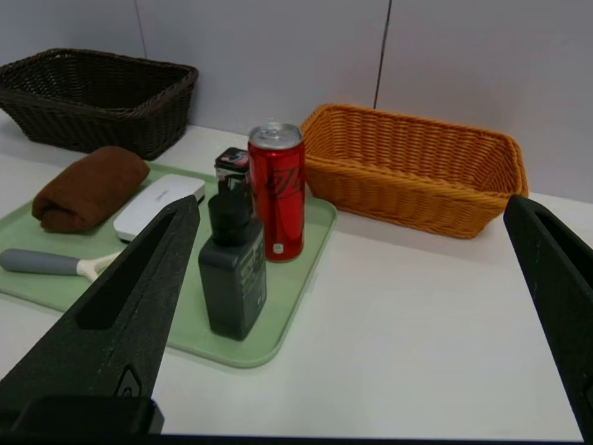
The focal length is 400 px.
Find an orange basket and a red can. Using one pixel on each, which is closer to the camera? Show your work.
Orange basket: pixel (420, 169), depth ≈ 62.0 cm
Red can: pixel (275, 138), depth ≈ 38.0 cm
Compare the depths: 38.0 < 62.0
Closer: red can
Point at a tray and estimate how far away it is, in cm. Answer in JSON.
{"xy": [53, 291], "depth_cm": 40.4}
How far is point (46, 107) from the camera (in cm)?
55.4
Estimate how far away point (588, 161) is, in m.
0.58
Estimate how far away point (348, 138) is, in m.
0.64
